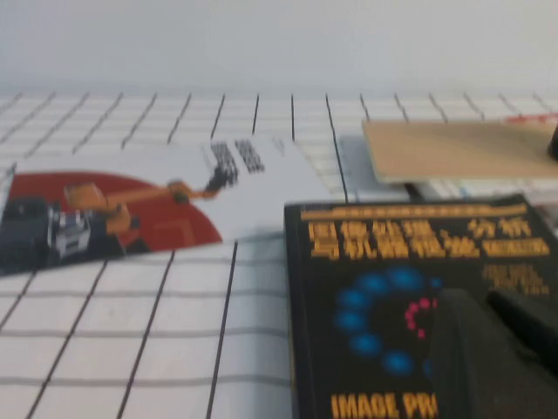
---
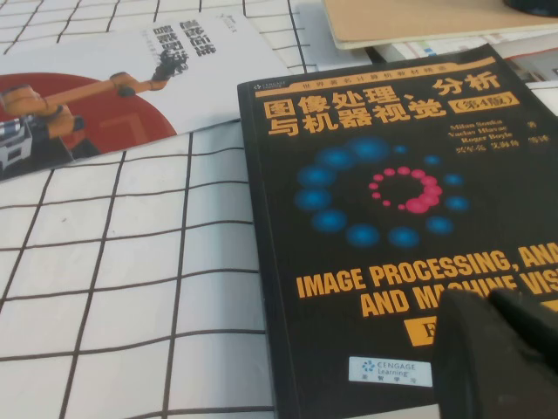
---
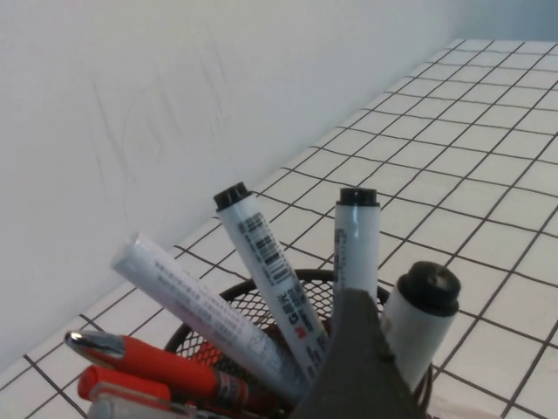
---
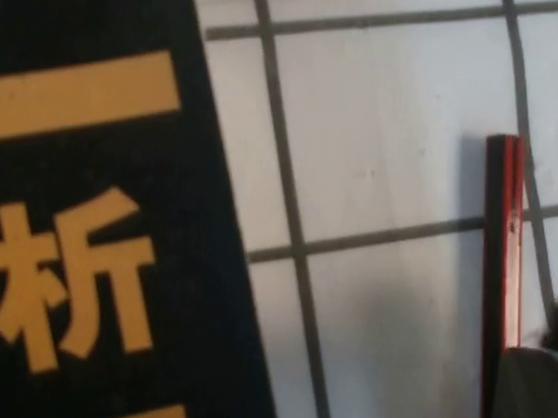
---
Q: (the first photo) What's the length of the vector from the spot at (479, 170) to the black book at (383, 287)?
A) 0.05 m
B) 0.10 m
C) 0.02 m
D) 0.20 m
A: D) 0.20 m
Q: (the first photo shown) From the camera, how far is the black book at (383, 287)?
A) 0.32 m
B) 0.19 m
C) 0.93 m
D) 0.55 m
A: A) 0.32 m
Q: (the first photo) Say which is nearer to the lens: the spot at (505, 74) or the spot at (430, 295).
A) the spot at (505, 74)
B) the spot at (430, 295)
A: B) the spot at (430, 295)
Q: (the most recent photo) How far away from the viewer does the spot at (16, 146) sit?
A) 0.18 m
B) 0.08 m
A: B) 0.08 m
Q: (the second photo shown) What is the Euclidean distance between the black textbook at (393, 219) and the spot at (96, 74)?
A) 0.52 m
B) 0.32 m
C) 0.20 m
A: B) 0.32 m
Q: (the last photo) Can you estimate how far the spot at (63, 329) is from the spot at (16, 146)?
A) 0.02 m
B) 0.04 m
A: A) 0.02 m
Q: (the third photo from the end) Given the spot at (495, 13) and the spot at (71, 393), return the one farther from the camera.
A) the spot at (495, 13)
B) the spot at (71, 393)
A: A) the spot at (495, 13)
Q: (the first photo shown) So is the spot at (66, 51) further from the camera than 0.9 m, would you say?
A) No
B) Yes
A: A) No
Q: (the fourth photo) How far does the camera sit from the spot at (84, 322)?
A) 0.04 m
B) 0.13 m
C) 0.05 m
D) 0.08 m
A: D) 0.08 m
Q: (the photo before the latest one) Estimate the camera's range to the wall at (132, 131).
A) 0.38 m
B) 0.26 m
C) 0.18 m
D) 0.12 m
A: A) 0.38 m
